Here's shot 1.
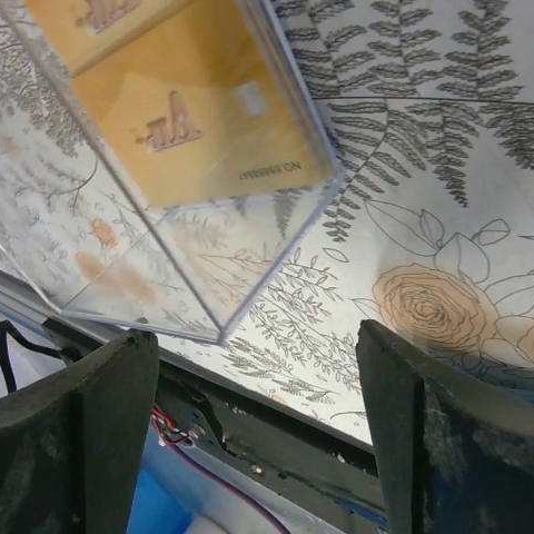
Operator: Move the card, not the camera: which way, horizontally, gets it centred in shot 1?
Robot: right
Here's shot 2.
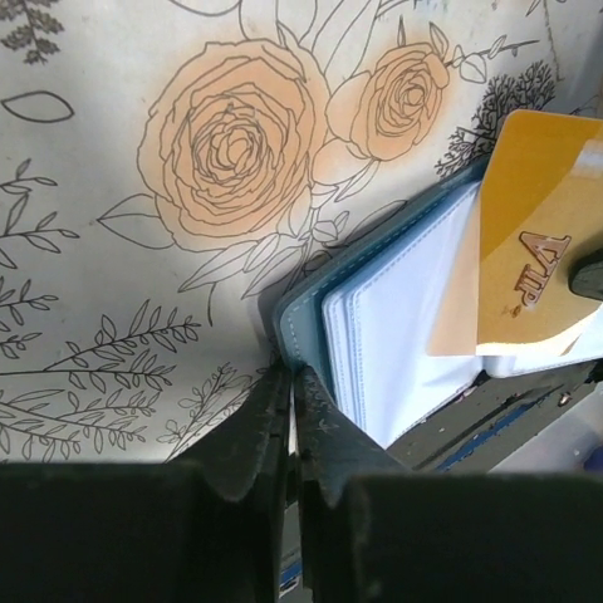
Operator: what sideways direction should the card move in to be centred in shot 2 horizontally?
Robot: left
